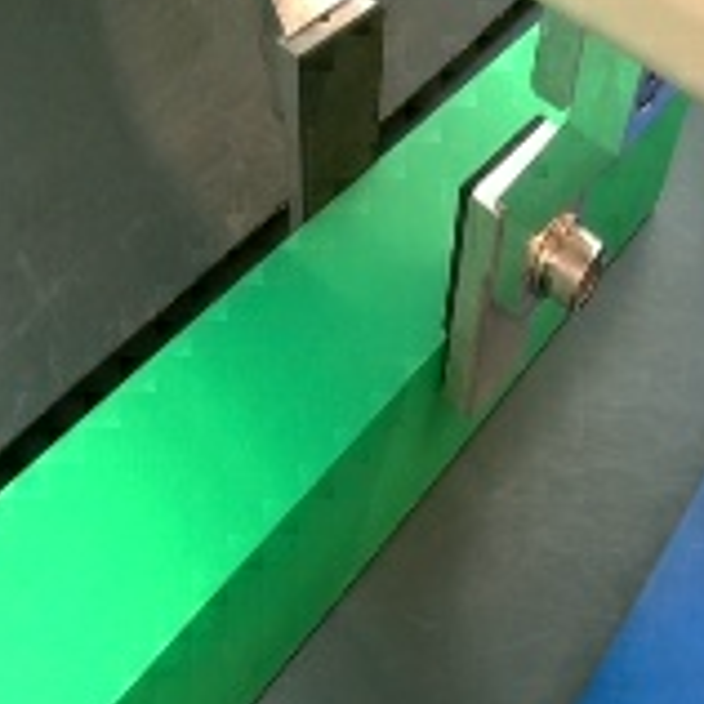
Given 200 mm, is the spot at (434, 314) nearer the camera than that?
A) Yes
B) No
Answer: A) Yes
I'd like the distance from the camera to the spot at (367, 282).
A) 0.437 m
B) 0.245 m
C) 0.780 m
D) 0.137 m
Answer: D) 0.137 m
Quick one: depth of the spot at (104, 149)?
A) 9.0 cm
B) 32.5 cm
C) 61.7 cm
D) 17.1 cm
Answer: D) 17.1 cm
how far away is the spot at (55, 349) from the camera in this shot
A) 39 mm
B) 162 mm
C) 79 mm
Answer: B) 162 mm
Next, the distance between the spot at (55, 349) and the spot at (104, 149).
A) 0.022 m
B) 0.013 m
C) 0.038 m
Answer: C) 0.038 m
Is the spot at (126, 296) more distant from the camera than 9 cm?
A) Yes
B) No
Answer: A) Yes
